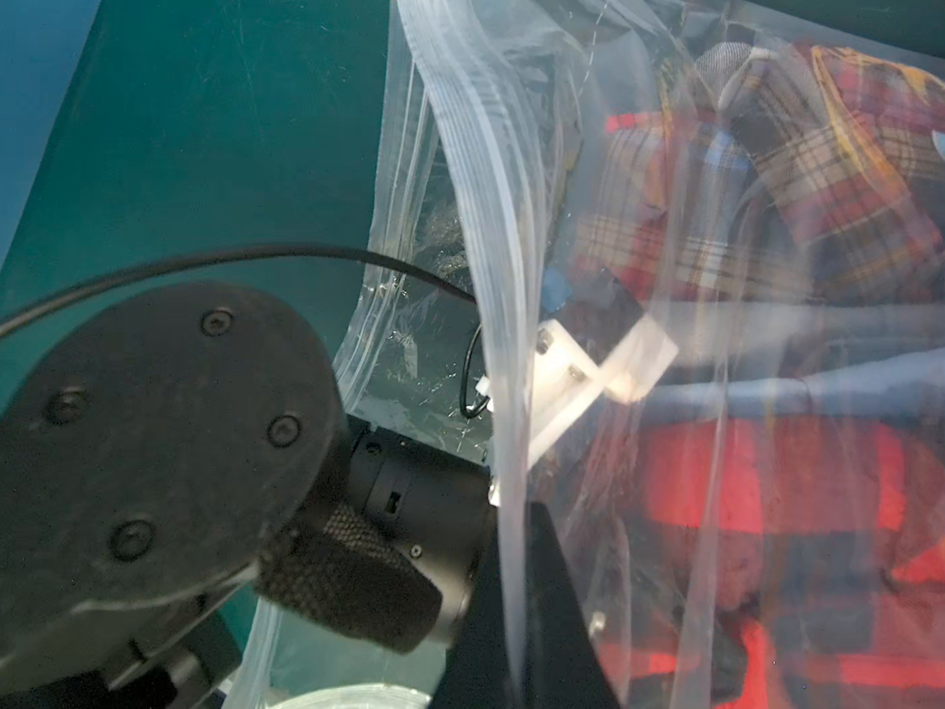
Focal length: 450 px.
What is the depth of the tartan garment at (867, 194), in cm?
26.2
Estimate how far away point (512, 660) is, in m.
0.061
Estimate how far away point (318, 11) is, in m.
0.359
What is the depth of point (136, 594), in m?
0.073
